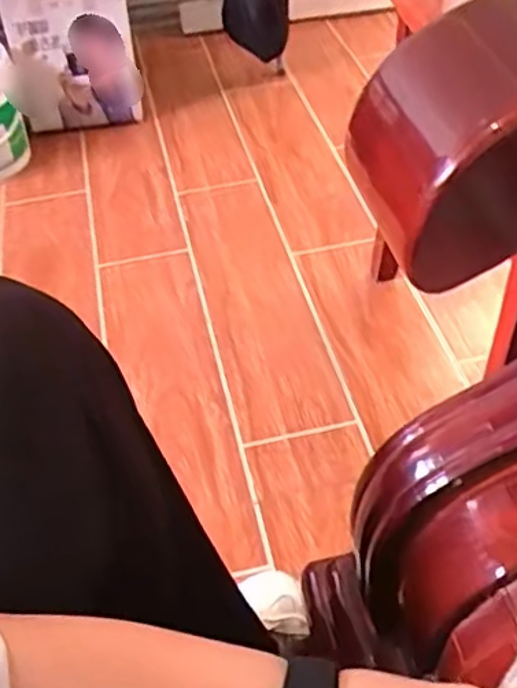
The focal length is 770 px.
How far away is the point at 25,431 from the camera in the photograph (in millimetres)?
400

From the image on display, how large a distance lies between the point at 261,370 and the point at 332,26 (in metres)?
0.966

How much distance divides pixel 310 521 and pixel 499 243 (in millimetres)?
544

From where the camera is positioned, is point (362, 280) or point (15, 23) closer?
point (362, 280)

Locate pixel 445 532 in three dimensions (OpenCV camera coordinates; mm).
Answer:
(108, 109, 433)

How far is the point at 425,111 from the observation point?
12.91 inches

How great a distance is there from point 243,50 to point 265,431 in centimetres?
99.7

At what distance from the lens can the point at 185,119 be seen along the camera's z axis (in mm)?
1645

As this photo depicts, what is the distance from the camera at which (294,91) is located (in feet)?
5.580

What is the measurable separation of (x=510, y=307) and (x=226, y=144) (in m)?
0.970

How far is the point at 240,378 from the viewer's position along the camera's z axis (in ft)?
3.328

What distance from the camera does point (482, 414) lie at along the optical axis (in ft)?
1.483

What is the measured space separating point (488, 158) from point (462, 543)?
221 mm

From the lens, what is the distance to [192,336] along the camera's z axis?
1.065 meters

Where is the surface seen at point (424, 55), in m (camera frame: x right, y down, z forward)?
(0.072, -0.123, 0.340)

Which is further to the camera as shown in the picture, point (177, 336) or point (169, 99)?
point (169, 99)

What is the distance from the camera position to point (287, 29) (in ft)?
5.322

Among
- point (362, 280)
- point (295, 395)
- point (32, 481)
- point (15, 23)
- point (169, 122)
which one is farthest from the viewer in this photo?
point (169, 122)

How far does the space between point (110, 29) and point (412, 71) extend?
4.390 feet

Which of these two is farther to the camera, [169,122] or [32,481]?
[169,122]

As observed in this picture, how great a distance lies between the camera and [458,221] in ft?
1.041

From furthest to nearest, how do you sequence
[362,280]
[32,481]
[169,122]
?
[169,122], [362,280], [32,481]

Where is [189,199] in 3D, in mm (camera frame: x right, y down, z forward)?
(-116, -244, 1339)
